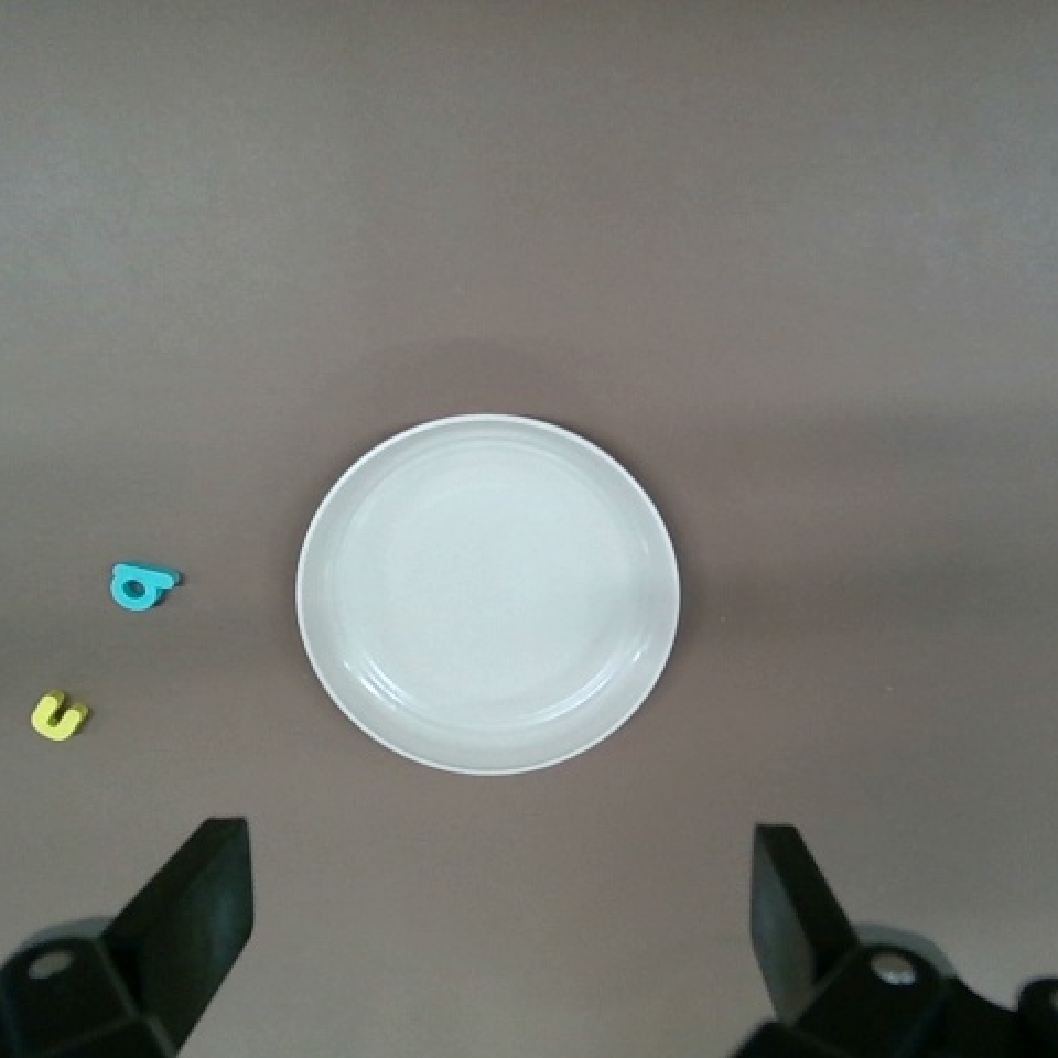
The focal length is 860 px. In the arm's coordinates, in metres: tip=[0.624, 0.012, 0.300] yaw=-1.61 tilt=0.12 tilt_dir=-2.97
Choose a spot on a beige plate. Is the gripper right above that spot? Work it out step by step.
Beige plate: pixel (490, 594)
Going straight down, the gripper lands at: (524, 516)
Gap right in the image ≈ -0.020 m
Gap up in the image ≈ -0.043 m
Image right, in the arm's axes = (cos(yaw), sin(yaw)) = (cos(-1.61), sin(-1.61)) = (-0.039, -0.999)
Image up, in the arm's axes = (-sin(yaw), cos(yaw)) = (0.999, -0.039)
Move = gap right × image right + gap up × image up = -0.020 × (-0.039, -0.999) + (-0.043) × (0.999, -0.039) = (-0.042, 0.022) m
Goal = tip + move = (0.624, 0.012) + (-0.042, 0.022) = (0.582, 0.034) m
Length of the move = √((-0.042)² + 0.022²) = 0.047 m
Lined up (within 0.02 m)? 0.047 ≥ 0.02, so no
